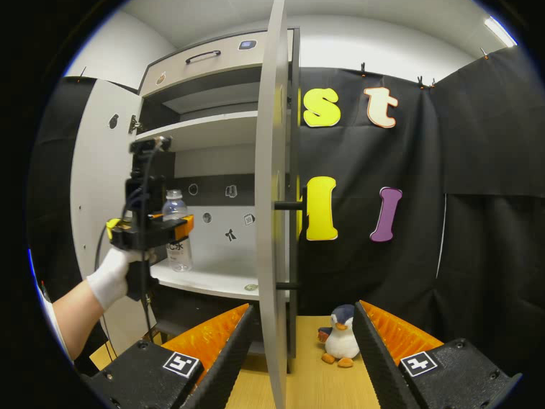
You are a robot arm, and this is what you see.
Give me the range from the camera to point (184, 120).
About 81.3 centimeters.
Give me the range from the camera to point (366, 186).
About 96.7 centimeters.
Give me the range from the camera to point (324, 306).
About 100.2 centimeters.
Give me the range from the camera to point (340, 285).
About 98.9 centimeters.
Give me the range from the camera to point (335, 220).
About 97.1 centimeters.
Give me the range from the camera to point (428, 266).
About 94.0 centimeters.
